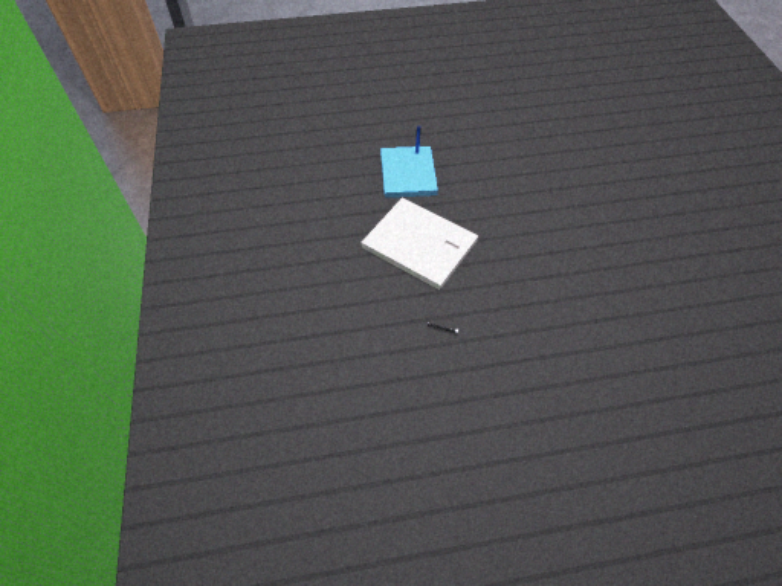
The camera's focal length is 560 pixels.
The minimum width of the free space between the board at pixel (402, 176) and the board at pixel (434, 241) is 1.0 centimetres.
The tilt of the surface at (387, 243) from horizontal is 0 deg.
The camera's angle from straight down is 34 deg.
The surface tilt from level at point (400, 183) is 2 deg.
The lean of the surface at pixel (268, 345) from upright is 90 deg.
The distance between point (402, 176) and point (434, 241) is 11.0 centimetres.
